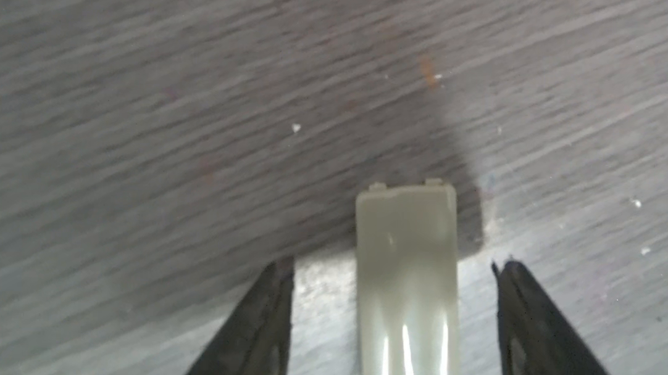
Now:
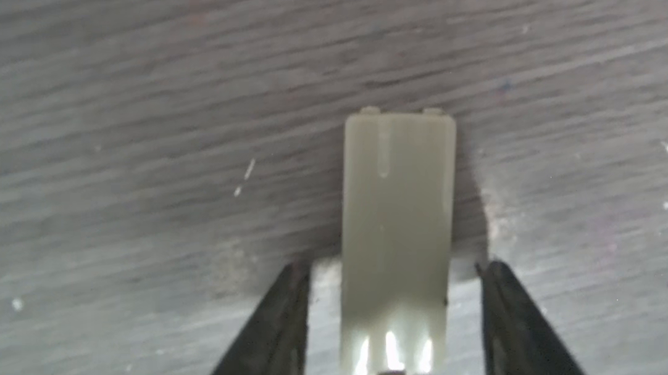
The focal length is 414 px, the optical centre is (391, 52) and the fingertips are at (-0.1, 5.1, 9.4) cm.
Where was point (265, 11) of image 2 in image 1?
[269, 160]
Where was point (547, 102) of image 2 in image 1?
[528, 187]
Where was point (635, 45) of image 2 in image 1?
[595, 125]
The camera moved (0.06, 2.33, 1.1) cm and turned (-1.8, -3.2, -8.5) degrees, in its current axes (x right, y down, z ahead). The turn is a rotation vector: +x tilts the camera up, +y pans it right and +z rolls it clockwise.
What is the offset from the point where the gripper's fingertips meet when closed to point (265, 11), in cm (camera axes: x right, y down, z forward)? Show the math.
Same point in image 1: (269, 160)
Lens distortion: small, but non-square pixels can throw off triangulation
Estimated depth ≈ 8.3 cm
Right of the camera = (x − centre x) × depth ÷ focal length = (265 − 391) × 8.3 ÷ 414 = -2.5 cm
Down from the camera = (y − centre y) × depth ÷ focal length = (11 − 52) × 8.3 ÷ 414 = -0.8 cm
From the fingertips = (right, down, depth) − fingertips = (-2.5, -0.8, 8.3) − (-0.1, 5.1, 9.4) = (-2.4, -5.9, -1.1) cm
Between the fingers? no
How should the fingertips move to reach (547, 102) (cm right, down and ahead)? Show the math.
Same point in image 1: (528, 187)
Lens distortion: small
Without the rotation = (528, 187) rotated by (1.8, 3.2, 8.5) degrees = (532, 196)
Parallax in y = 196 − 102 = 94 px
Pixels from centre = 196 − 52 = 144 px
Depth = (focal length × move down − pixels from centre × move ahead) ÷ parallax = (414 × 2.33 − 144 × 1.1) ÷ 94 = (964.62 − 158.4) ÷ 94 = 806.22 ÷ 94 = 8.6 cm
Right of the camera = (x − centre x) × depth ÷ focal length = (547 − 391) × 8.6 ÷ 414 = 3.2 cm
Down from the camera = (y − centre y) × depth ÷ focal length = (102 − 52) × 8.6 ÷ 414 = 1.0 cm
From the fingertips = (right, down, depth) − fingertips = (3.2, 1.0, 8.6) − (-0.1, 5.1, 9.4) = (3.3, -4.1, -0.8) cm
Between the fingers? no
